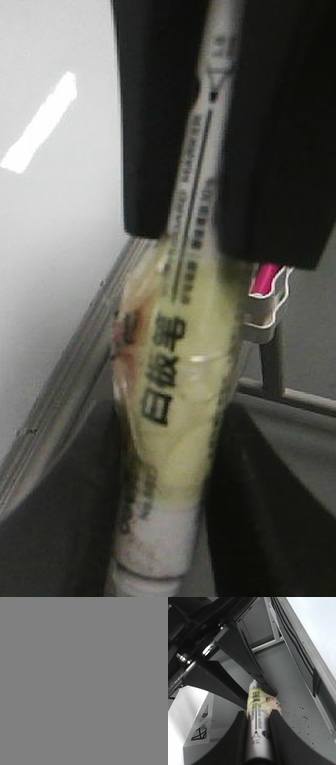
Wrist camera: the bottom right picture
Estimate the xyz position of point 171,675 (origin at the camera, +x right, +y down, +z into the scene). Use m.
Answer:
(-0.075, -0.005, 0.163)

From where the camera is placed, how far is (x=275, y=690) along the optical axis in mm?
146

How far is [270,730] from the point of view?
0.313 feet

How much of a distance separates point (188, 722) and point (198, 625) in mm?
422

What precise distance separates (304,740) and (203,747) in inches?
26.63

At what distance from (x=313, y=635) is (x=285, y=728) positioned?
265 mm

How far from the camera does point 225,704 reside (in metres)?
1.303

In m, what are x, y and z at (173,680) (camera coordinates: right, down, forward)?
(-0.073, -0.001, 0.164)

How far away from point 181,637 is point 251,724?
0.290 ft

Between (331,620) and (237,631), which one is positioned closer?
(237,631)

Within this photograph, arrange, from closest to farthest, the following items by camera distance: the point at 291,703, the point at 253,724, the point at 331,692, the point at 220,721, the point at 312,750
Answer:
1. the point at 312,750
2. the point at 253,724
3. the point at 331,692
4. the point at 291,703
5. the point at 220,721

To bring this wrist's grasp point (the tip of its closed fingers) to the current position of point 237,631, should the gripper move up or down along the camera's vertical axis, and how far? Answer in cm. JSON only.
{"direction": "up", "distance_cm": 6.9}

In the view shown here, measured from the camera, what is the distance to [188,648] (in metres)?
0.152

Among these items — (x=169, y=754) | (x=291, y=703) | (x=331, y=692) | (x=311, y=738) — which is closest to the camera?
(x=331, y=692)

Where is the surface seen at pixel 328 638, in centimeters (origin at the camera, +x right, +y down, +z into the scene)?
(12.7, -7.1, 28.1)

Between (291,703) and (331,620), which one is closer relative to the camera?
(331,620)

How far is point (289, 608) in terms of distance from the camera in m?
0.365

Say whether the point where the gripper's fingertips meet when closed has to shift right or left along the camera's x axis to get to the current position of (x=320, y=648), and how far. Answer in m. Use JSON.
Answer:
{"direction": "right", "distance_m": 0.115}

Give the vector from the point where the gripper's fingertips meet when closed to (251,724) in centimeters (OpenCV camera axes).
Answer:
(-0.5, -0.5, -2.2)

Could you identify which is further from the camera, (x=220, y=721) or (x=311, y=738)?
(x=220, y=721)

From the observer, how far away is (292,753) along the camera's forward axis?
67 millimetres

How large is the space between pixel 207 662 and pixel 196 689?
0.337 meters

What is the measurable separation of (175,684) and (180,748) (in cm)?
41.8

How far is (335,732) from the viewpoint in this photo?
549mm

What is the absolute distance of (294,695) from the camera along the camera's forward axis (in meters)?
1.189

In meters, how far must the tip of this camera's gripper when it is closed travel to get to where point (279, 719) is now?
0.024

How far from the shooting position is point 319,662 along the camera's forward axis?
0.295 metres
